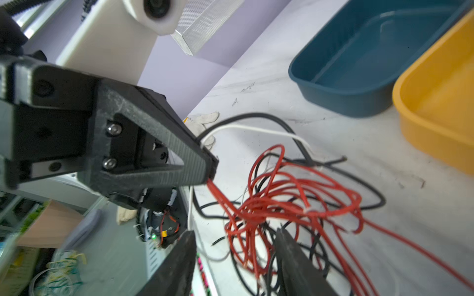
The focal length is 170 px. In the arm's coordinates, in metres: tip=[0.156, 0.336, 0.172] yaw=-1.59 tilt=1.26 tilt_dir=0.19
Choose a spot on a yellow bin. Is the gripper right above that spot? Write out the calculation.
Yellow bin: at (430, 109)
Where the gripper would land: (306, 269)
Gap right in the picture ≈ 0.192 m
Gap up in the picture ≈ 0.137 m
Picture right, in the arm's axes = (cos(yaw), sin(yaw)) = (cos(-1.59), sin(-1.59)) = (-0.019, -1.000)
Picture up, in the arm's axes = (-sin(yaw), cos(yaw)) = (1.000, -0.019)
Move = gap right · picture right + gap up · picture up = 0.192 · (-0.019, -1.000) + 0.137 · (1.000, -0.019) = (0.133, -0.195) m
Target = tip + move = (0.156, 0.336) + (0.133, -0.195) = (0.289, 0.141) m
Length of the move = √(0.133² + (-0.195)²) = 0.236 m
Lined up (within 0.02 m)? 0.236 ≥ 0.02, so no
